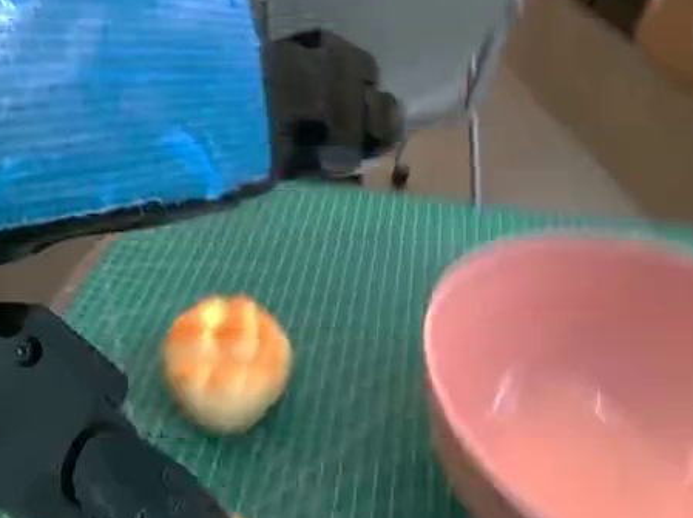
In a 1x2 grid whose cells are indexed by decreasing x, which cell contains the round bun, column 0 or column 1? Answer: column 1
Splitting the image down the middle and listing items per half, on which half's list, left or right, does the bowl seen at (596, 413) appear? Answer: right
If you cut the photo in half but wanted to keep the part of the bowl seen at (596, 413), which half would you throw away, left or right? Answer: left
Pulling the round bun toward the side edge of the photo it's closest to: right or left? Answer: left
